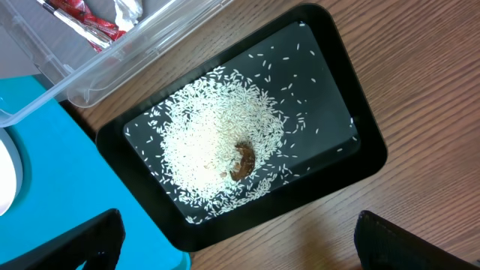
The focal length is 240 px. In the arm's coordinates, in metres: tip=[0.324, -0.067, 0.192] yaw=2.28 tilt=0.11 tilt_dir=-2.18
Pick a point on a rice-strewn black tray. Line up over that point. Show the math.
Rice-strewn black tray: at (339, 151)
Going straight down, the gripper lands at: (243, 109)
Error right in the picture ~ 0.116 m
Error up in the picture ~ -0.049 m
Picture right, in the arm's axes = (cos(yaw), sin(yaw)) = (cos(2.28), sin(2.28)) = (-0.651, 0.759)
Picture up, in the arm's axes = (-sin(yaw), cos(yaw)) = (-0.759, -0.651)
Move = error right * picture right + error up * picture up = 0.116 * (-0.651, 0.759) + (-0.049) * (-0.759, -0.651) = (-0.038, 0.120) m
Target = tip + move = (0.324, -0.067) + (-0.038, 0.120) = (0.286, 0.053) m
Distance to move = sqrt((-0.038)**2 + 0.120**2) = 0.126 m
Lined up already (within 0.02 m)? 0.126 >= 0.02, so no
